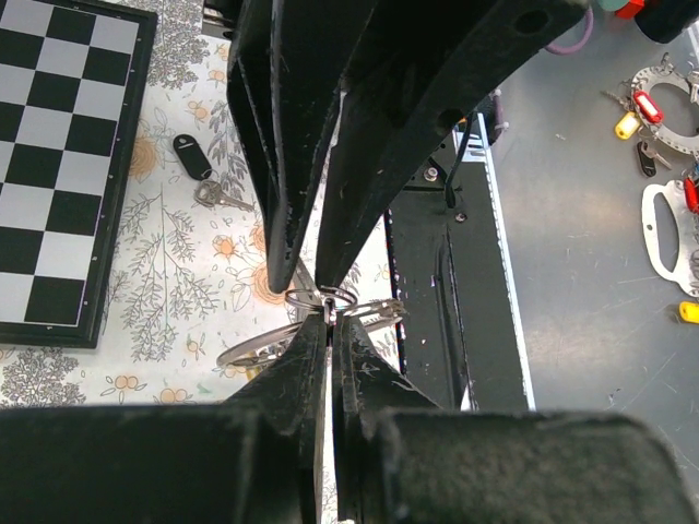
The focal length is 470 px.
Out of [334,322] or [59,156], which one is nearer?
[334,322]

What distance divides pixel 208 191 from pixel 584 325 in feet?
1.311

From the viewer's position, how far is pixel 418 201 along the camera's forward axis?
480 mm

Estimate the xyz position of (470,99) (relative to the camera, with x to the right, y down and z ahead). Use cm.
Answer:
(3.1, -4.2, 12.2)

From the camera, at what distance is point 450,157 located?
1.631ft

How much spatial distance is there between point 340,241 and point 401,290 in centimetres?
29.2

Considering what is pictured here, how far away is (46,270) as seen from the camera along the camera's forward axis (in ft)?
1.140

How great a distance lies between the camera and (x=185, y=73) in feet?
1.486

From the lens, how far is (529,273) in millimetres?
489

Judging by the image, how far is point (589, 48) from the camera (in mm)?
627

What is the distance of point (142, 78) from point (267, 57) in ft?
1.102

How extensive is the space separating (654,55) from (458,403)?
1.908ft

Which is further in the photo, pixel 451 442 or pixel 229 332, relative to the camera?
pixel 229 332

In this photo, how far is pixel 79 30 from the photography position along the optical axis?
0.415m

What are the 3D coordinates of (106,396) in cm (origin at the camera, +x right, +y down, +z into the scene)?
(-18.5, 10.3, 35.1)

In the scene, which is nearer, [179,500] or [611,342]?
[179,500]

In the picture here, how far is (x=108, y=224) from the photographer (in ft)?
1.215

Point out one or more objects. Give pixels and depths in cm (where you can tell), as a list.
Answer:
- large ring (246, 347)
- silver key (223, 199): 42.4 cm
- black-headed key (192, 156): 42.6 cm
